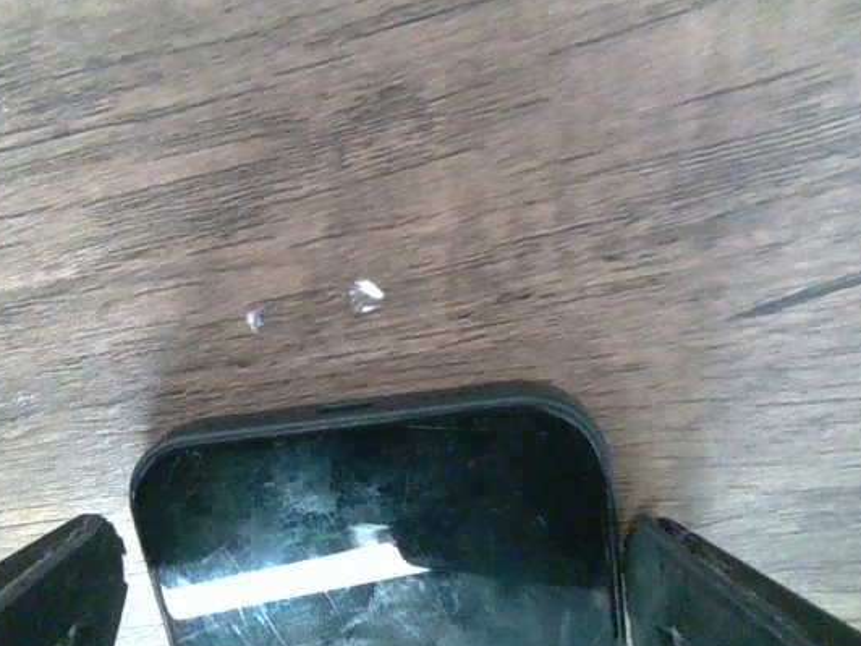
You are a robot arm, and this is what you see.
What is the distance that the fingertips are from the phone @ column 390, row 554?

0.4 cm

